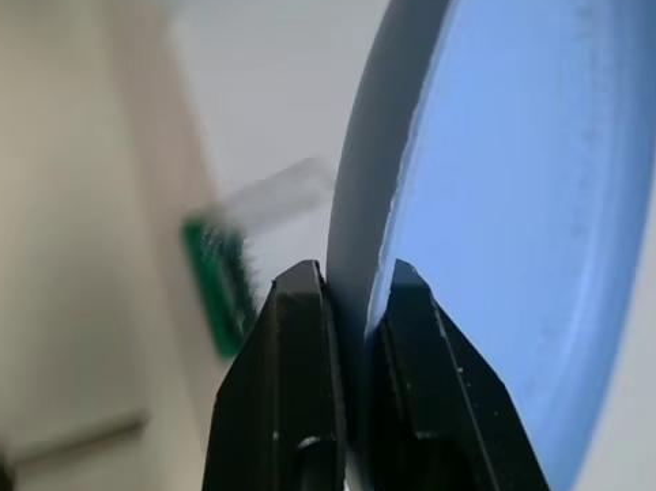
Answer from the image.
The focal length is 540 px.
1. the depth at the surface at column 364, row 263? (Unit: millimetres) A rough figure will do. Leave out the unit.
74
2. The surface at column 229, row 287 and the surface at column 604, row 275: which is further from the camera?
surface at column 229, row 287
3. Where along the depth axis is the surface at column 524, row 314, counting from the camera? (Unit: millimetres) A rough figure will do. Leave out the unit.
193
